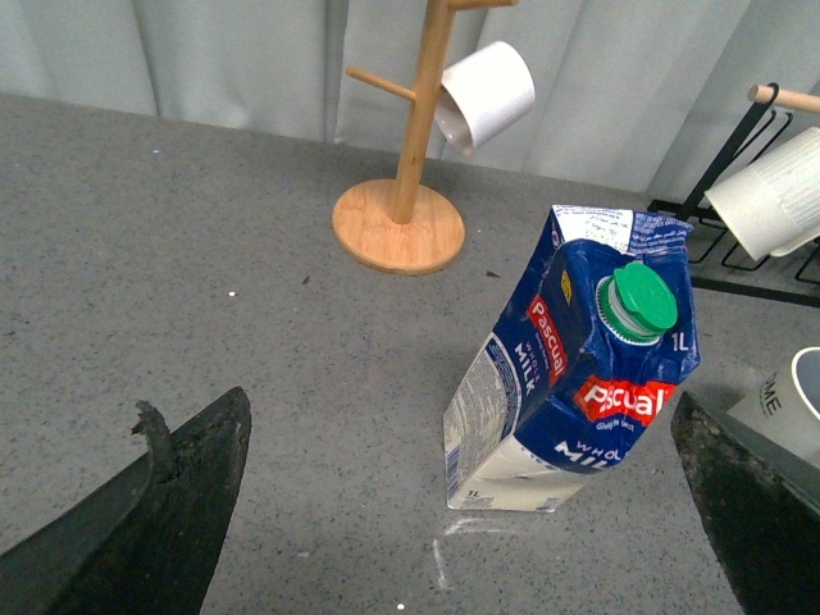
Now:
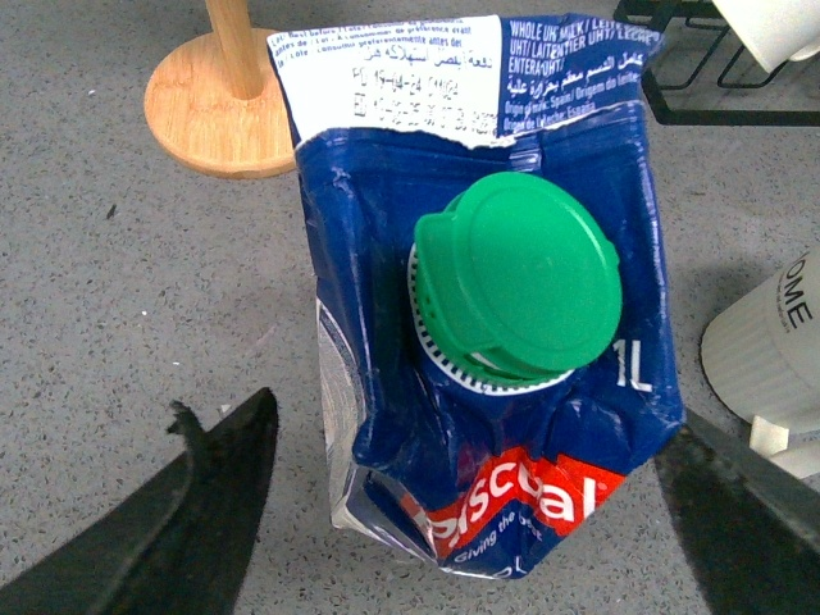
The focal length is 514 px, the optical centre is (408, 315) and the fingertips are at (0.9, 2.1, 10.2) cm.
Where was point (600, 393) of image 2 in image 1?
[666, 354]
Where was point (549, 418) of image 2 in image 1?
[643, 363]
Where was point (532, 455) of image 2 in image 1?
[634, 383]
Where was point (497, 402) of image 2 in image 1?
[627, 347]
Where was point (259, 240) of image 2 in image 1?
[403, 314]
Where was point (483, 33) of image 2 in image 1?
[626, 215]
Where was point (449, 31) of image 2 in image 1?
[615, 213]
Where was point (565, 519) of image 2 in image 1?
[647, 414]
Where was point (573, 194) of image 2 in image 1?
[658, 275]
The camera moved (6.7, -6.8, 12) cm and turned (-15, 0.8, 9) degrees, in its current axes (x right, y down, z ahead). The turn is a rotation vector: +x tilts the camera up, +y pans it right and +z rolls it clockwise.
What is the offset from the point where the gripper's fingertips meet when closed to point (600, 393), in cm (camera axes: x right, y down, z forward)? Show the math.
Same point in image 1: (666, 354)
Lens distortion: small
Corrected for the turn = (666, 354) rotated by (15, -0.8, -9) degrees = (656, 177)
Parallax in y = 177 - 393 = -216 px
Pixels from centre = 177 - 315 = -138 px
Depth = (focal length × move down - pixels from centre × move ahead) / parallax = (514 × (-6.8) - (-138) × 12) / (-216) = (-3495.2 - (-1656)) / (-216) = -1839.2 / (-216) = 8.5 cm
Right of the camera = (x - centre x) × depth / focal length = (600 - 408) × 8.5 / 514 = 3.2 cm
Down from the camera = (y - centre y) × depth / focal length = (393 - 315) × 8.5 / 514 = 1.3 cm
Offset = (right, down, depth) - fingertips = (3.2, 1.3, 8.5) - (0.9, 2.1, 10.2) = (2.3, -0.8, -1.7) cm
Between the fingers? maybe
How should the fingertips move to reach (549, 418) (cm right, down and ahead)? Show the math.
Same point in image 1: (643, 363)
Lens distortion: small
Corrected for the turn = (643, 363) rotated by (15, -0.8, -9) degrees = (633, 190)
Parallax in y = 190 - 418 = -228 px
Pixels from centre = 190 - 315 = -125 px
Depth = (focal length × move down - pixels from centre × move ahead) / parallax = (514 × (-6.8) - (-125) × 12) / (-228) = (-3495.2 - (-1500)) / (-228) = -1995.2 / (-228) = 8.8 cm
Right of the camera = (x - centre x) × depth / focal length = (549 - 408) × 8.8 / 514 = 2.4 cm
Down from the camera = (y - centre y) × depth / focal length = (418 - 315) × 8.8 / 514 = 1.8 cm
Offset = (right, down, depth) - fingertips = (2.4, 1.8, 8.8) - (0.9, 2.1, 10.2) = (1.5, -0.3, -1.4) cm
Between the fingers? maybe
